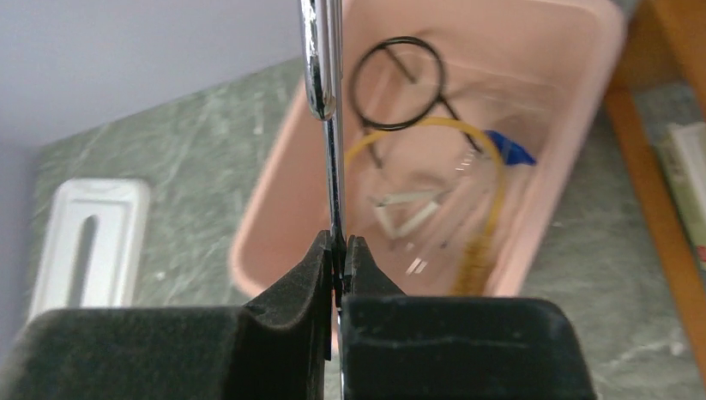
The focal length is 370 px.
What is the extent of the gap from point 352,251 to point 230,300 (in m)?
0.408

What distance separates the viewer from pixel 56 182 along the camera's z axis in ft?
2.205

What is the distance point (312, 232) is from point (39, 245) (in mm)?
581

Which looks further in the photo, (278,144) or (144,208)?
(144,208)

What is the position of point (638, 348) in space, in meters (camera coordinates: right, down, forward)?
(0.245, 0.127, 0.311)

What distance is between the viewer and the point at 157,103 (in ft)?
1.957

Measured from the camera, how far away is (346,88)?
1.117ft

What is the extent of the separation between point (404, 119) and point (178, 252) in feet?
1.192

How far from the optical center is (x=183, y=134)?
0.568 meters

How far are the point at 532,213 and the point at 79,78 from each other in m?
0.604

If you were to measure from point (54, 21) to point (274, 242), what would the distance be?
1.199 feet

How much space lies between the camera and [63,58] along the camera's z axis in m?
0.481

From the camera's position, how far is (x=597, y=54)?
9.17 inches

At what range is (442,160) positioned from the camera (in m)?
0.402

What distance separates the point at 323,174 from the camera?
0.369 m

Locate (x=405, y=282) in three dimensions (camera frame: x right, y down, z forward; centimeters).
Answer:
(5.6, 8.9, 39.7)

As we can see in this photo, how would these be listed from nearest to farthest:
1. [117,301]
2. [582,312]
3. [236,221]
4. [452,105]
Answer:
[582,312] → [452,105] → [236,221] → [117,301]

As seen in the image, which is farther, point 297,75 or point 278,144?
point 297,75

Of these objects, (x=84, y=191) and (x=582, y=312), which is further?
(x=84, y=191)

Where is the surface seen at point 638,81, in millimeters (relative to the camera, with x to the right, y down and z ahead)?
(252, -104, 319)

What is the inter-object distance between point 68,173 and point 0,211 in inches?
5.38

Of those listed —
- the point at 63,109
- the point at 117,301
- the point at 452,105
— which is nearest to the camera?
the point at 452,105

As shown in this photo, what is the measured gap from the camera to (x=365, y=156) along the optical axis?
0.413 metres
